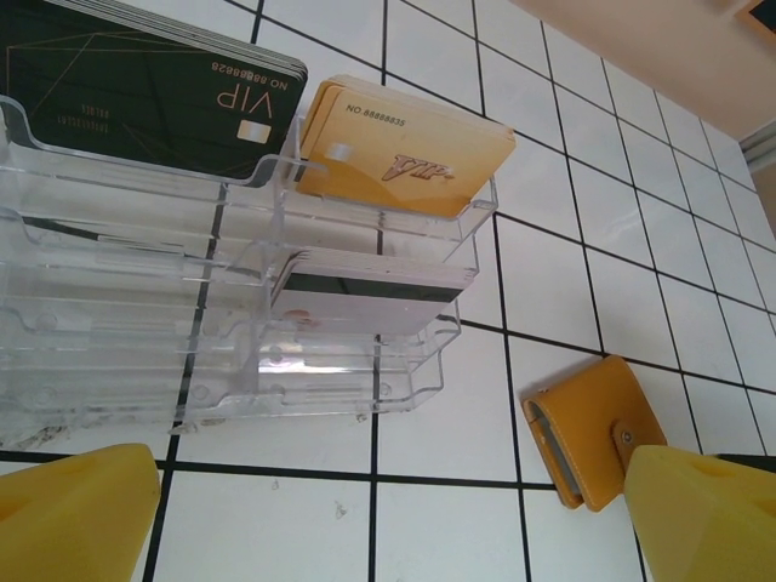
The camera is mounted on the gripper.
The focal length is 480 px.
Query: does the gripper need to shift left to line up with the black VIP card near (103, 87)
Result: Yes
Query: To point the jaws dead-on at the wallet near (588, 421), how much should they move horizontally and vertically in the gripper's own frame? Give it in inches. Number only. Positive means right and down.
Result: (5.1, 5.6)
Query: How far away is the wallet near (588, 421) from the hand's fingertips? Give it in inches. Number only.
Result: 10.2
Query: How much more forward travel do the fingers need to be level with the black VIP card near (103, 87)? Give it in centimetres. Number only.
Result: 9.5
